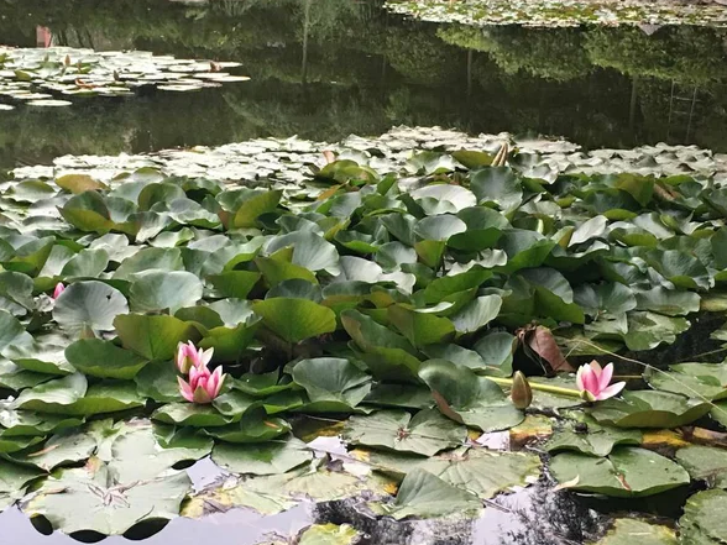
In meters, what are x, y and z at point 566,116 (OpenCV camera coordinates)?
(1.46, -1.12, 6.11)

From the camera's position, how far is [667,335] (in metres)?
2.13

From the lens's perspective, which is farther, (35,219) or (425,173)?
(425,173)

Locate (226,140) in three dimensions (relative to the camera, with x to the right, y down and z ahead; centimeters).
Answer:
(-79, -76, 491)

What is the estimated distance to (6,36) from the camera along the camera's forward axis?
885cm

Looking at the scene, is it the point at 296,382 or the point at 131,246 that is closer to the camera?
the point at 296,382

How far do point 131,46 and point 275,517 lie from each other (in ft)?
27.7

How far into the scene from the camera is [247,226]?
263cm

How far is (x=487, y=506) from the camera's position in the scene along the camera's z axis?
1.44m

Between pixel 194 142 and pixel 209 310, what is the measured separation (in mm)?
3152

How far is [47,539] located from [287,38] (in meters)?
9.44

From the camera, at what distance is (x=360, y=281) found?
6.69 feet

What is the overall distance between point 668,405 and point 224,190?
178cm

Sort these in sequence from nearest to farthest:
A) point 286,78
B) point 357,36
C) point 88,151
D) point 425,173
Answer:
point 425,173 → point 88,151 → point 286,78 → point 357,36

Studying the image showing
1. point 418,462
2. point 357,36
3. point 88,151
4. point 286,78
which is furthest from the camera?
point 357,36

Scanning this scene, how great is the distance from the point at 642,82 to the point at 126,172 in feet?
18.3

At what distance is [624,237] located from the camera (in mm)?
2527

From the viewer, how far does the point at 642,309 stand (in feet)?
7.43

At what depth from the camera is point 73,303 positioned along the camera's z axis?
1.93 meters

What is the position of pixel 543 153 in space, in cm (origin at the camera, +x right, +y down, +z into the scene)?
(86, -57, 406)

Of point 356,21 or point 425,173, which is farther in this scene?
point 356,21

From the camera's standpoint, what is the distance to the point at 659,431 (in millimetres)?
1678

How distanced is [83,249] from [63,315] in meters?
0.47
